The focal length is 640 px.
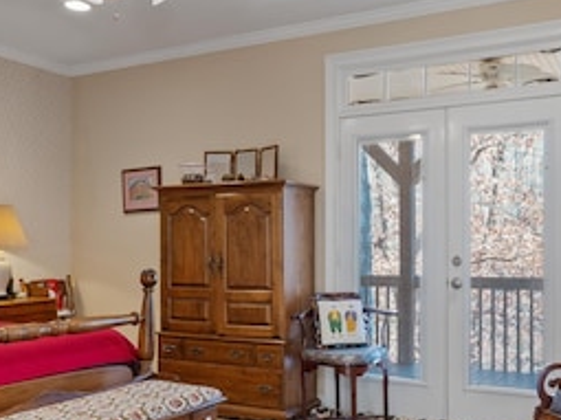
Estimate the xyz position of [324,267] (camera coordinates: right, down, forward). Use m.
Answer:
(0.33, 0.42, 4.55)

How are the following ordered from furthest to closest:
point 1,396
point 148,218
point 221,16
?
1. point 148,218
2. point 221,16
3. point 1,396

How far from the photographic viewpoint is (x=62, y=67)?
5864 mm

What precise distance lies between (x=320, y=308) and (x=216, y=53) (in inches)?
87.4

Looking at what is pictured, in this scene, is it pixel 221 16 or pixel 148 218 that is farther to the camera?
pixel 148 218

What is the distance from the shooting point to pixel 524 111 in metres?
3.91

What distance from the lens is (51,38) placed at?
5.16 metres

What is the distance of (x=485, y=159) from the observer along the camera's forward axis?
4.03m

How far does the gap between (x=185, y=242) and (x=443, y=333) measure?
1897 mm

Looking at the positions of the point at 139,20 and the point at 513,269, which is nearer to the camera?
the point at 513,269

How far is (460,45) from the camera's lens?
4.13 m

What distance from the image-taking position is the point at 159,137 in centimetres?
543

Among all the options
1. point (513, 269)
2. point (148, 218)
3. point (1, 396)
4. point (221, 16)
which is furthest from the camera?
point (148, 218)

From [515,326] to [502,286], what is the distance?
26cm

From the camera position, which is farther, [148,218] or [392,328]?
[148,218]

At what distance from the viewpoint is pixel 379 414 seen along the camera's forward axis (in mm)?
4291

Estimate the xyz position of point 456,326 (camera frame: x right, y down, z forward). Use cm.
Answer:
(115, 76, 405)

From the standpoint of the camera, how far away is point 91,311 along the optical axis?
575 centimetres

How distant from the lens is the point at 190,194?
464 centimetres

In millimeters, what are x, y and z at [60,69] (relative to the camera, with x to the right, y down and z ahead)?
(-1872, -1197, 5865)

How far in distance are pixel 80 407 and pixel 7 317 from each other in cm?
242

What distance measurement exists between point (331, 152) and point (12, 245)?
2467mm

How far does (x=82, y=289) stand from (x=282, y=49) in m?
2.74
